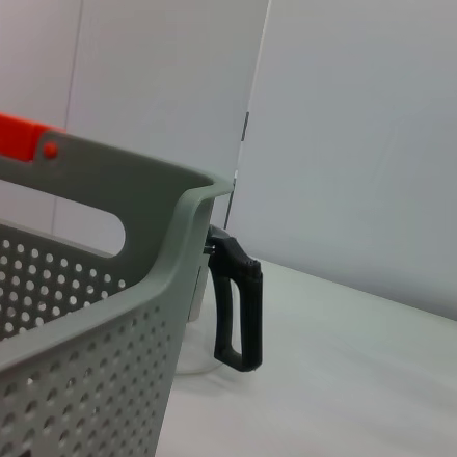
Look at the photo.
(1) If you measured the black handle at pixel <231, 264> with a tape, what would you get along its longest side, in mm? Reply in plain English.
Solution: The longest measurement of the black handle at pixel <231, 264> is around 111 mm.
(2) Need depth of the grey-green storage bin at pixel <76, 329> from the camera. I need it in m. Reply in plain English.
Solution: Seen from the camera, the grey-green storage bin at pixel <76, 329> lies at a depth of 0.199 m.
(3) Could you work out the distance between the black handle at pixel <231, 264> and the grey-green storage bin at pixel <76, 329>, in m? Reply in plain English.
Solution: As the crow flies, the black handle at pixel <231, 264> to the grey-green storage bin at pixel <76, 329> is 0.303 m.
